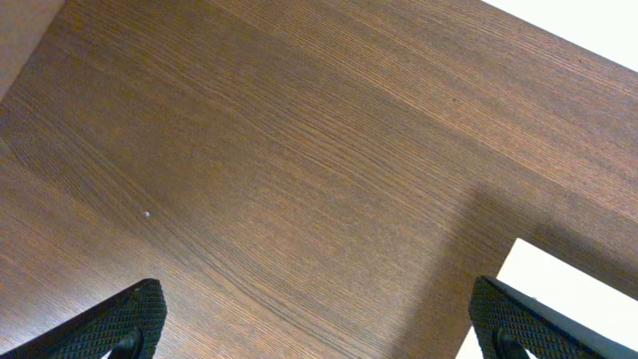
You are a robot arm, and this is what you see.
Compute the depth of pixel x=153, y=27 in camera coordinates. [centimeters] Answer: Roughly 39.0 cm.
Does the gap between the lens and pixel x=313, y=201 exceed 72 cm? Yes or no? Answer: No.
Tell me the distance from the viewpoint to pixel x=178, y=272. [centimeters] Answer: Roughly 35.4 cm.
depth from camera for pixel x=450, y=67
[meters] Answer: Roughly 0.361 m.
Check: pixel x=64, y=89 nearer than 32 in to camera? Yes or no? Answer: Yes.
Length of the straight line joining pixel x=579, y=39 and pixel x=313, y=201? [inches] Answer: Roughly 13.5 in.
